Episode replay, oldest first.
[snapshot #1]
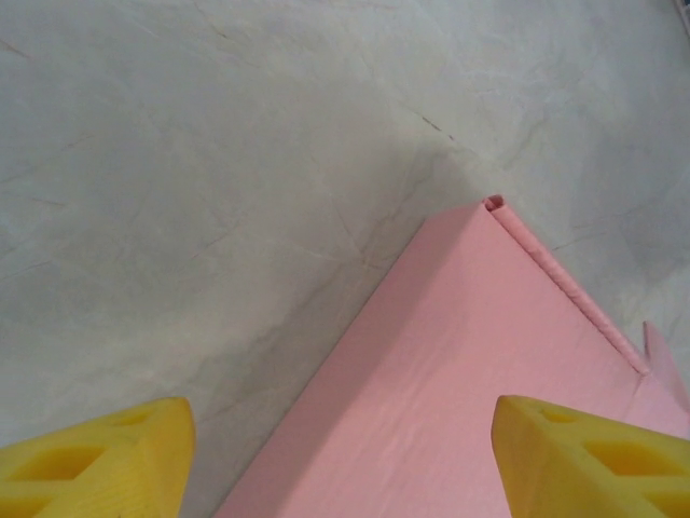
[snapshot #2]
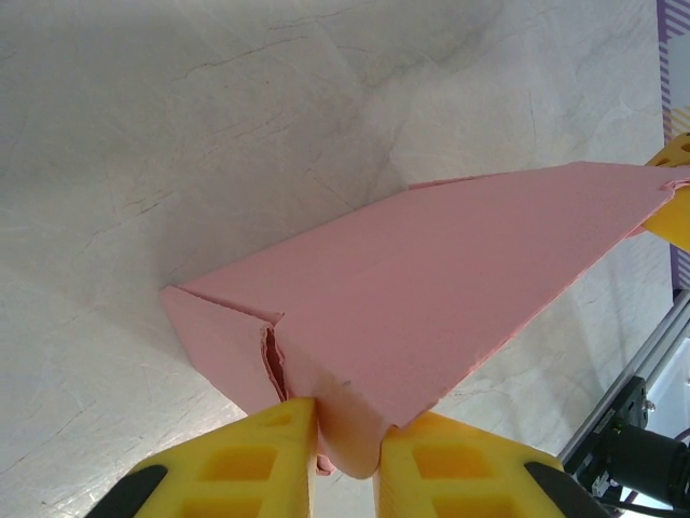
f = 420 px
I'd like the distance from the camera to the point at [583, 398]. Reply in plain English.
Around 43.0 centimetres.
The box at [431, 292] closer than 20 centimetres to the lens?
yes
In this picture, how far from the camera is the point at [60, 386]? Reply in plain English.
Around 15.7 centimetres.
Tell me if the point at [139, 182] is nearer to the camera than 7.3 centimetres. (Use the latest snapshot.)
no
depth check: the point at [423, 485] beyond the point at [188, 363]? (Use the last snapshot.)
no
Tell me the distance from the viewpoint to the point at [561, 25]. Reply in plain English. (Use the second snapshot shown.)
Roughly 35.4 centimetres from the viewpoint.
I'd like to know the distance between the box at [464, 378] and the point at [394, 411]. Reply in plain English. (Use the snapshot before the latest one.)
2.6 centimetres
